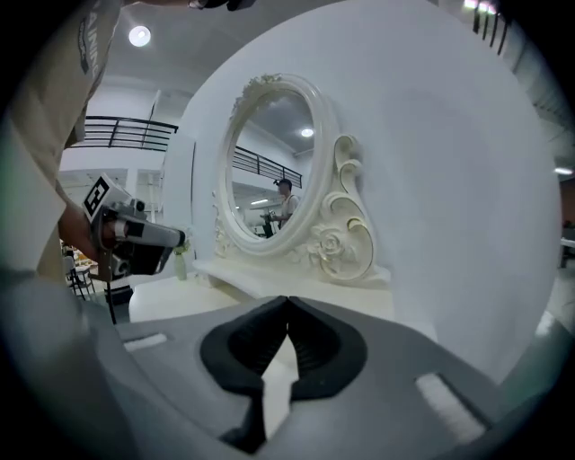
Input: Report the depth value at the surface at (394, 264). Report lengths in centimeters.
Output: About 21.8 cm.
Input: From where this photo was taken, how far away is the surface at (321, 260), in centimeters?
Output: Maybe 30.4 cm.
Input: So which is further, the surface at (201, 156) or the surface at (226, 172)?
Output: The surface at (201, 156) is farther.
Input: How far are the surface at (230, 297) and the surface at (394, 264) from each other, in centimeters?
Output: It comes to 47.9 cm.
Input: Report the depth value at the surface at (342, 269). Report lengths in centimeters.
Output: It's roughly 27.7 cm from the lens.
